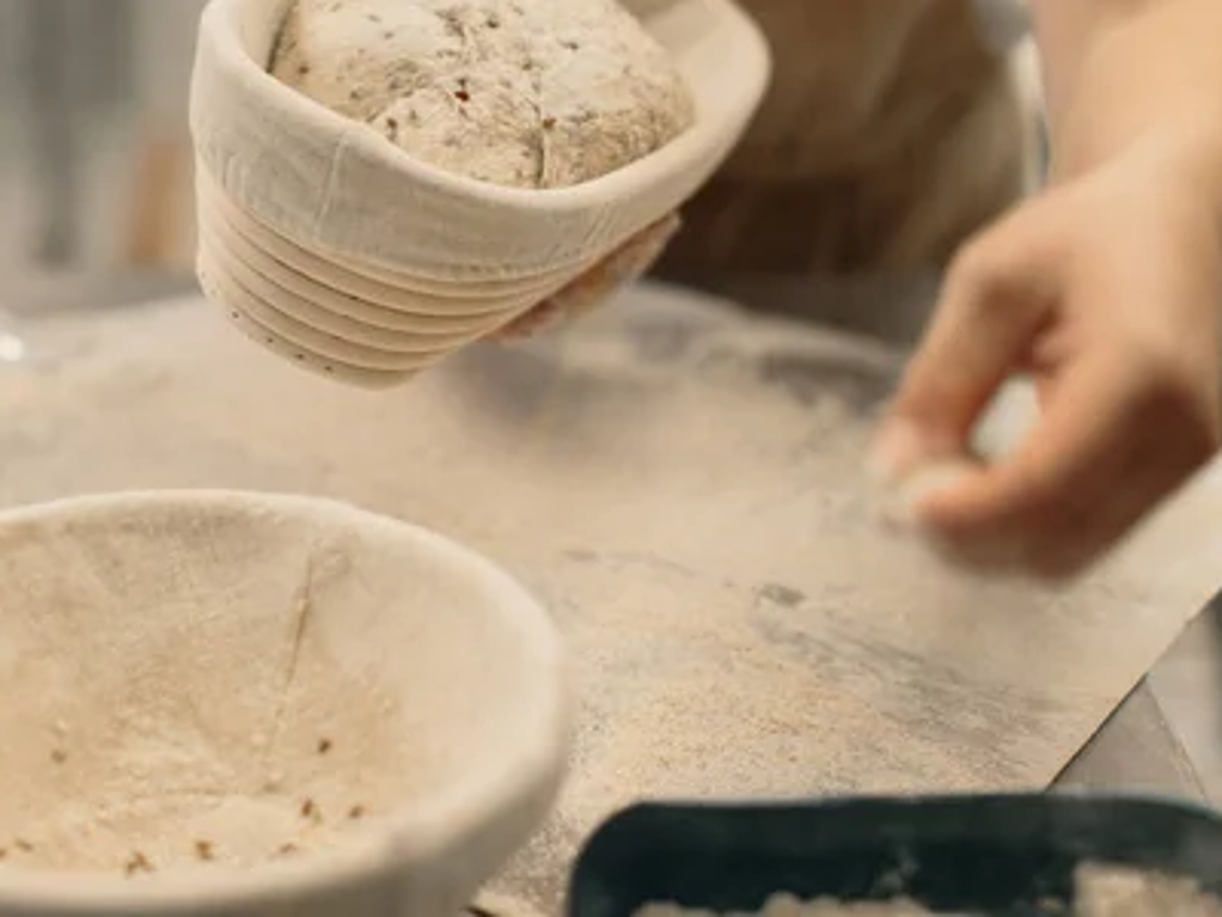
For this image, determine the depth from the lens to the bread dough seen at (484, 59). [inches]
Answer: It's about 42.6 in away.
